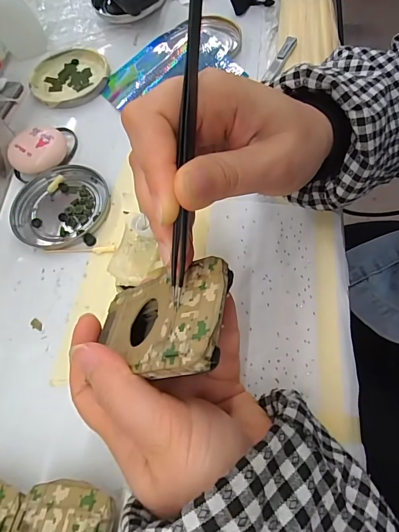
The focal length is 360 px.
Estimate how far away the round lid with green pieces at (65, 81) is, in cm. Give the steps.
Endpoints: (30, 77), (108, 77)
Real span ≈ 8.2 cm
Span in the image = 108 - 30 = 78 px
Distance from the camera = focal length * real span / span in the image = 360 * 8.2 / 78 = 37.8 cm
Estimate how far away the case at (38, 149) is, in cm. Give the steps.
Endpoints: (7, 151), (69, 151)
Real span ≈ 5.6 cm
Span in the image = 69 - 7 = 62 px
Distance from the camera = focal length * real span / span in the image = 360 * 5.6 / 62 = 32.5 cm
